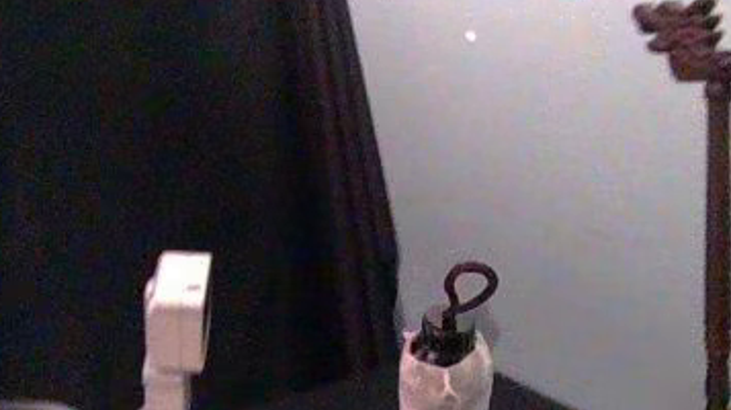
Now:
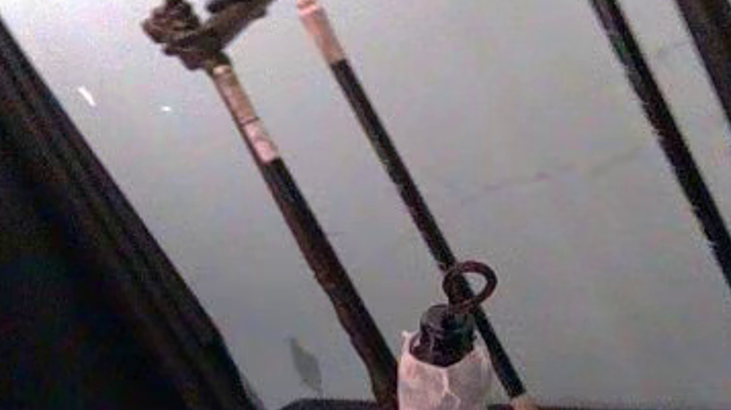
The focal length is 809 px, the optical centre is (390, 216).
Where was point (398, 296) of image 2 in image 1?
[644, 329]
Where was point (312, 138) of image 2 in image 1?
[639, 146]
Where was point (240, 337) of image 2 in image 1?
[420, 273]
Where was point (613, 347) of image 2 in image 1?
out of view
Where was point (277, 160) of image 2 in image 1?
out of view
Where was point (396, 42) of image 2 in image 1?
out of view
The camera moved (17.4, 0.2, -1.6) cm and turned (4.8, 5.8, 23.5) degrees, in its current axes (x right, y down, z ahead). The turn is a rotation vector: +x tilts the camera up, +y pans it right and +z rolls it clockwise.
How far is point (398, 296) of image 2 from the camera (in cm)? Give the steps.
Same point in image 1: (644, 329)
Lens distortion: small
With the camera's turn undone = (644, 329) rotated by (-4.8, -5.8, -23.5) degrees = (597, 300)
Parallax in x = 597 - 398 = 199 px
Pixels from centre = 597 - 390 = 207 px
Depth = (focal length * move right - pixels from centre * move ahead) / parallax = (809 * 17.4 - 207 * (-1.6)) / 199 = (14076.6 - (-331.2)) / 199 = 14407.8 / 199 = 72.4 cm
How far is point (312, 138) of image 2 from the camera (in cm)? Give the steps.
Same point in image 1: (639, 146)
Lens distortion: small
With the camera's turn undone = (639, 146) rotated by (-4.8, -5.8, -23.5) degrees = (519, 139)
Parallax in x = 519 - 312 = 207 px
Pixels from centre = 519 - 390 = 129 px
Depth = (focal length * move right - pixels from centre * move ahead) / parallax = (809 * 17.4 - 129 * (-1.6)) / 207 = (14076.6 - (-206.4)) / 207 = 14283 / 207 = 69.0 cm
